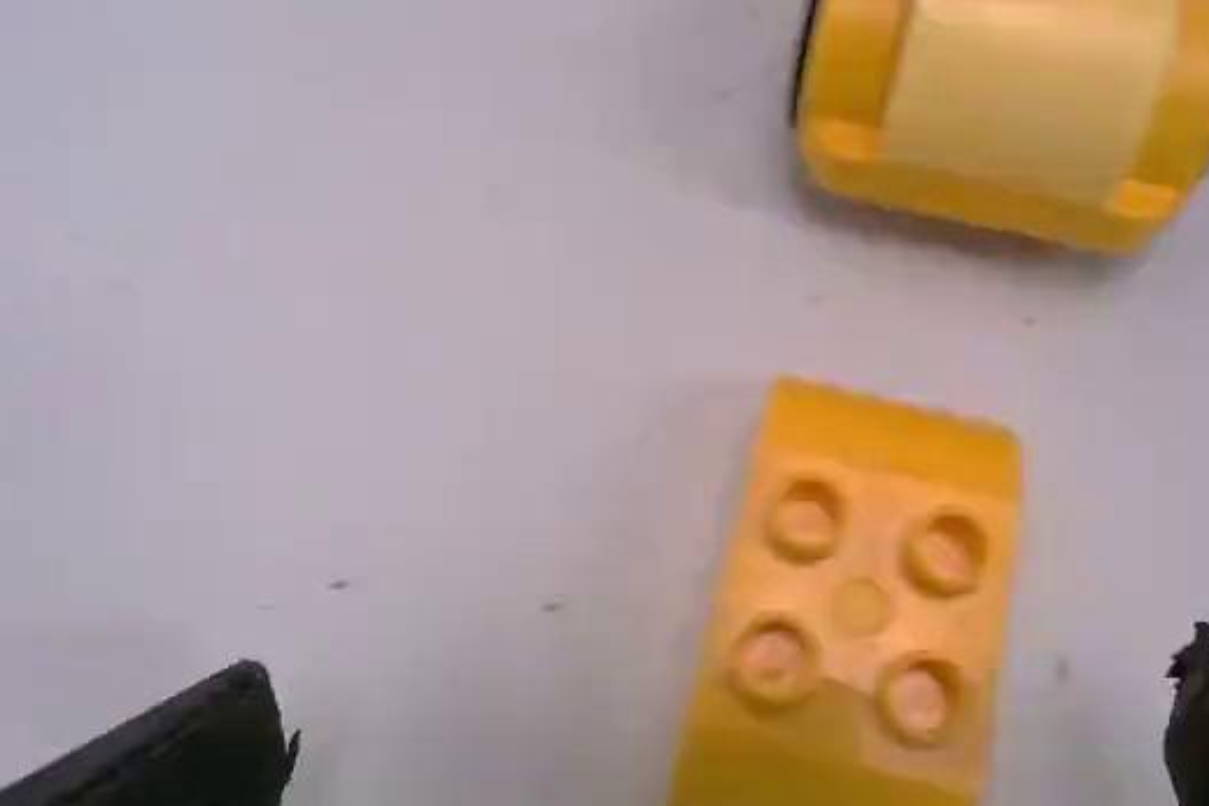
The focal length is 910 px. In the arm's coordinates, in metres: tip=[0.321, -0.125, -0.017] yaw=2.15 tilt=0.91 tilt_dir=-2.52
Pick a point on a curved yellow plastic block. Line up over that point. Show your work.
Curved yellow plastic block: at (860, 688)
Where the gripper would land: (728, 709)
Error right in the image ≈ 0.014 m
Error up in the image ≈ 0.002 m
Image right, in the arm's axes = (cos(yaw), sin(yaw)) = (cos(2.15), sin(2.15)) = (-0.547, 0.837)
Image up, in the arm's axes = (-sin(yaw), cos(yaw)) = (-0.837, -0.547)
Move = error right × image right + error up × image up = 0.014 × (-0.547, 0.837) + 0.002 × (-0.837, -0.547) = (-0.009, 0.011) m
New position = tip + move = (0.321, -0.125) + (-0.009, 0.011) = (0.312, -0.114) m
Length of the move = √((-0.009)² + 0.011²) = 0.014 m
Lined up before moving (within 0.02 m)? 0.014 < 0.02, so yes
